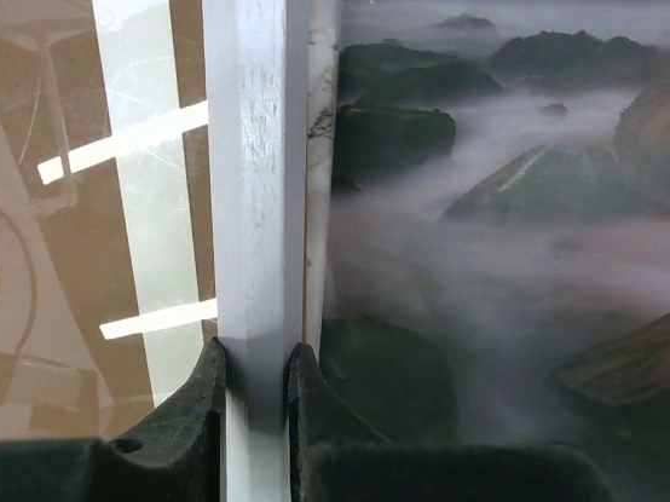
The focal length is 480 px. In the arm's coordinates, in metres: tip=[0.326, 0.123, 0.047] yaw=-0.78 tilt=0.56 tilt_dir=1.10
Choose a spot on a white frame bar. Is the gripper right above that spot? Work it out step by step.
White frame bar: at (254, 36)
Going straight down, the gripper lands at: (268, 355)
Gap right in the image ≈ 0.002 m
Gap up in the image ≈ 0.088 m
Image right, in the arm's axes = (cos(yaw), sin(yaw)) = (cos(-0.78), sin(-0.78)) = (0.711, -0.703)
Image up, in the arm's axes = (-sin(yaw), cos(yaw)) = (0.703, 0.711)
Move = gap right · image right + gap up · image up = 0.002 · (0.711, -0.703) + 0.088 · (0.703, 0.711) = (0.063, 0.061) m
New position = tip + move = (0.326, 0.123) + (0.063, 0.061) = (0.389, 0.184) m
Length of the move = √(0.063² + 0.061²) = 0.088 m
Lined up (within 0.02 m)? 0.088 ≥ 0.02, so no
